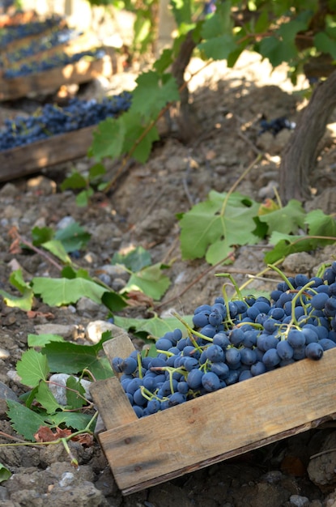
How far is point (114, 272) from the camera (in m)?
3.635
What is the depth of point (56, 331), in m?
2.734
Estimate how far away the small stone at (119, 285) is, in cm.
349.3
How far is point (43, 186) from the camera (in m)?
4.879
